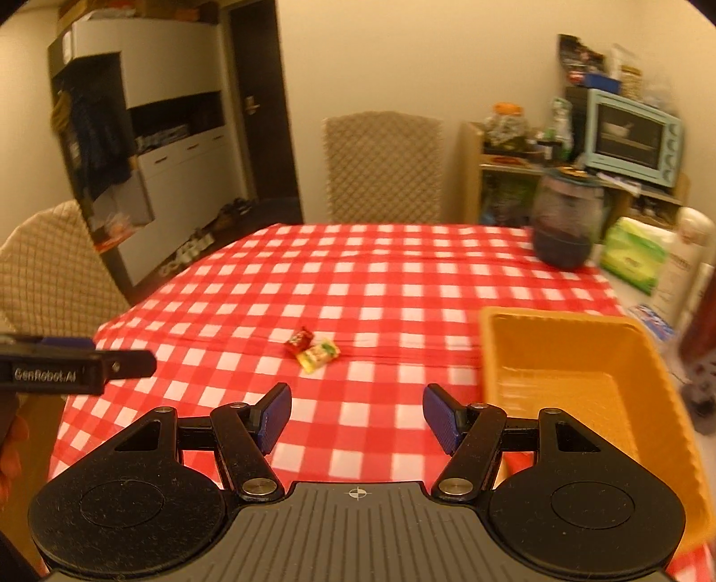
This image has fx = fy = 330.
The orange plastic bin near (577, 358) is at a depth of 32 cm.
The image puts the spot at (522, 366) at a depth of 34 cm.
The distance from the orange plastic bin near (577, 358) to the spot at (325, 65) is 139 cm.
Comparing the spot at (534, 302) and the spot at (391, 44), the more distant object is the spot at (391, 44).
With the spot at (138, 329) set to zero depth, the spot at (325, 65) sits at 67 cm.
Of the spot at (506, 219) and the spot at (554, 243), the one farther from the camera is the spot at (506, 219).
